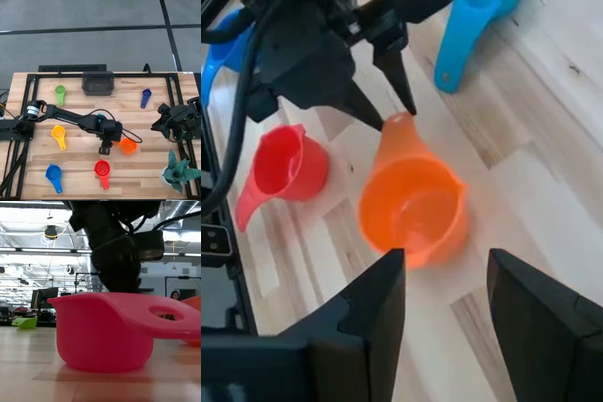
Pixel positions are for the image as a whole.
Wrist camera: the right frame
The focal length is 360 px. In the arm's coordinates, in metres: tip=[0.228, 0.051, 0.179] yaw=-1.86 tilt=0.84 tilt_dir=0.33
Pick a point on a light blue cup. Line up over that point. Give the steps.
Light blue cup: pixel (465, 39)
Where the gripper would land: (569, 294)
Offset right in the image ≈ -0.057 m
Offset up in the image ≈ 0.223 m
Image right, in the arm's axes = (cos(yaw), sin(yaw)) = (cos(-1.86), sin(-1.86)) = (-0.285, -0.958)
Image up, in the arm's axes = (-sin(yaw), cos(yaw)) = (0.958, -0.285)
Move = offset right × image right + offset up × image up = -0.057 × (-0.285, -0.958) + 0.223 × (0.958, -0.285) = (0.230, -0.009) m
Target = tip + move = (0.228, 0.051) + (0.230, -0.009) = (0.458, 0.042) m
Length of the move = √(0.230² + (-0.009)²) = 0.230 m
Lined up already (within 0.02 m)? 0.230 ≥ 0.02, so no
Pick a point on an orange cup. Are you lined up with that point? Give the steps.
Orange cup: pixel (411, 211)
Where the gripper would land: (569, 294)
Offset right in the image ≈ -0.126 m
Offset up in the image ≈ 0.077 m
Image right, in the arm's axes = (cos(yaw), sin(yaw)) = (cos(-1.86), sin(-1.86)) = (-0.285, -0.958)
Image up, in the arm's axes = (-sin(yaw), cos(yaw)) = (0.958, -0.285)
Move = offset right × image right + offset up × image up = -0.126 × (-0.285, -0.958) + 0.077 × (0.958, -0.285) = (0.110, 0.099) m
Target = tip + move = (0.228, 0.051) + (0.110, 0.099) = (0.338, 0.150) m
Length of the move = √(0.110² + 0.099²) = 0.148 m
Lined up (within 0.02 m)? 0.148 ≥ 0.02, so no
